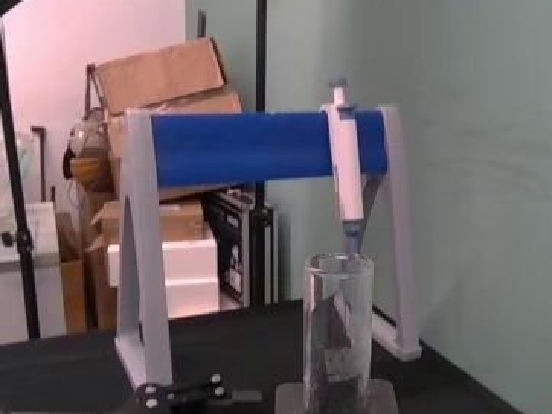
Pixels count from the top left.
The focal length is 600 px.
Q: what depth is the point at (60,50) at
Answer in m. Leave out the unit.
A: 2.45
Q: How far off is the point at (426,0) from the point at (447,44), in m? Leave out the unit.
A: 0.10
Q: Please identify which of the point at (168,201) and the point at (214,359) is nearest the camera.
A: point at (214,359)
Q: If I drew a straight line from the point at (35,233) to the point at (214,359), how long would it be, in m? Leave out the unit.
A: 0.76
